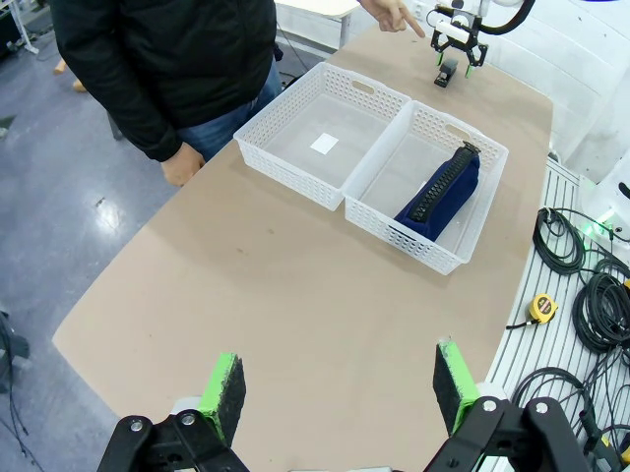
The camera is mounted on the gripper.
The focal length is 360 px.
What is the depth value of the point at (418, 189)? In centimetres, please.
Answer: about 62.1 centimetres
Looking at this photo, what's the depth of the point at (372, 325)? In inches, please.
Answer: about 19.7 inches
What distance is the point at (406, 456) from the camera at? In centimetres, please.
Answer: about 40.7 centimetres
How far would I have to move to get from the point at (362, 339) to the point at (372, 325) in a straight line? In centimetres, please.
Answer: about 2.6 centimetres
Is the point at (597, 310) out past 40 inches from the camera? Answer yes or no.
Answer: no
